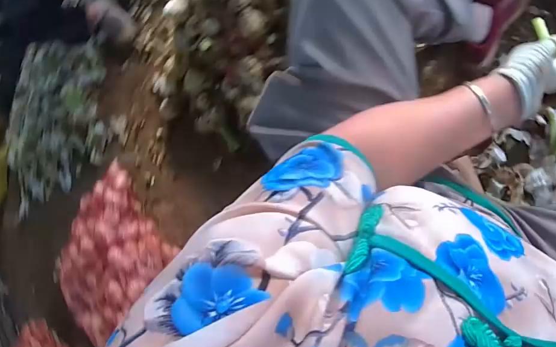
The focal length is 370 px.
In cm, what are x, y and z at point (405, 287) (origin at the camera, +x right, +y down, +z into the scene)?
(5.9, 5.6, 16.6)

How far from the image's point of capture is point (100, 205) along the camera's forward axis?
0.83m

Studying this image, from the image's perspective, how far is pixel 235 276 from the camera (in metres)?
0.17

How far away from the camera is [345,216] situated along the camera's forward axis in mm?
230

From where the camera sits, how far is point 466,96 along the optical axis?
299 mm

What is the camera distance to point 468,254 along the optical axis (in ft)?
0.62

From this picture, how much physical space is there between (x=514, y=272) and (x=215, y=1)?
2.119 feet

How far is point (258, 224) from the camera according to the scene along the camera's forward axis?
0.678ft

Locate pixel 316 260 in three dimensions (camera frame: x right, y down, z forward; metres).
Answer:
(0.019, 0.045, 0.189)

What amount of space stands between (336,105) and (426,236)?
0.22 meters

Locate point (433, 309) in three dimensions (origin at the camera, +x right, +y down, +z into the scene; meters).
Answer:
(0.071, 0.067, 0.158)

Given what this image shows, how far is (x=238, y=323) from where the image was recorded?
0.14m

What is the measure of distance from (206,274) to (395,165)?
205 mm

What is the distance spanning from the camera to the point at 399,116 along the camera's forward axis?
0.30 metres

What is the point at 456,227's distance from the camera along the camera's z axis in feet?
0.67
